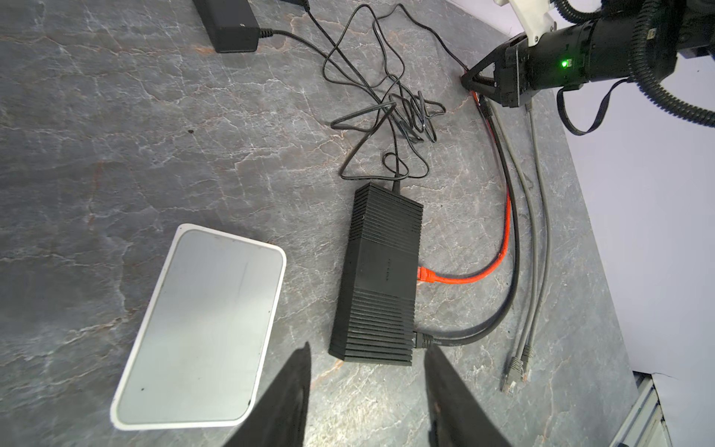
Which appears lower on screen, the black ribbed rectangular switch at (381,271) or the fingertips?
The fingertips
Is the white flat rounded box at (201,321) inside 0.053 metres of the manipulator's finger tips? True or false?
False
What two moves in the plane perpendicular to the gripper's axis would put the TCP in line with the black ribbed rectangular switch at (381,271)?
Right by 0.019 metres, down by 0.047 metres
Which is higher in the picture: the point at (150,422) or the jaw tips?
The jaw tips
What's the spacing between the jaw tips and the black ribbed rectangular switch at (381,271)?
0.125 metres
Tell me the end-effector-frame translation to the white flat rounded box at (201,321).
Left by 0.096 metres, down by 0.033 metres, forward by 0.051 metres
